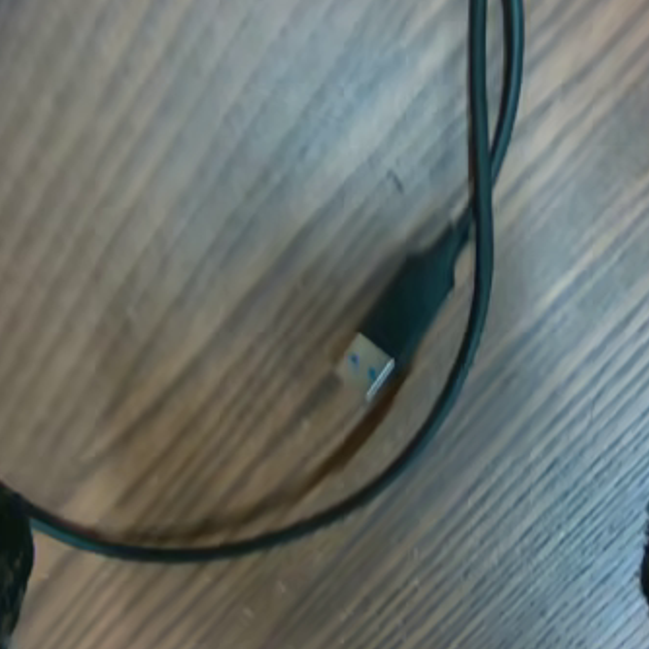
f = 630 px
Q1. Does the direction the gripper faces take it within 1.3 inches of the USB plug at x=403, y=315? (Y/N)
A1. Y

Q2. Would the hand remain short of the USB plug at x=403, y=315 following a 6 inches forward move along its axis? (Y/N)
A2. N

